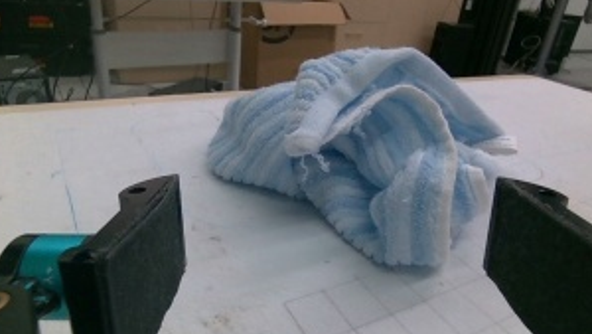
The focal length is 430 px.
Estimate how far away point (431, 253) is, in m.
0.20
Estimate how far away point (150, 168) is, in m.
0.27
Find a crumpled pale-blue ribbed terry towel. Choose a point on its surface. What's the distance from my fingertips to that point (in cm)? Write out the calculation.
Where the fingertips would meet: pixel (333, 205), depth ≈ 11.2 cm
Crumpled pale-blue ribbed terry towel: pixel (364, 168), depth ≈ 22.3 cm
Forward = object depth - fingertip depth = 22.3 - 11.2 = 11.1 cm
Right of the fingertips ≈ 2.7 cm
Down from the fingertips ≈ -1.3 cm
Distance = √(forward² + right² + down²) = √(11.1² + 2.7² + (-1.3)²) = 11.5 cm
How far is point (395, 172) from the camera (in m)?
0.21
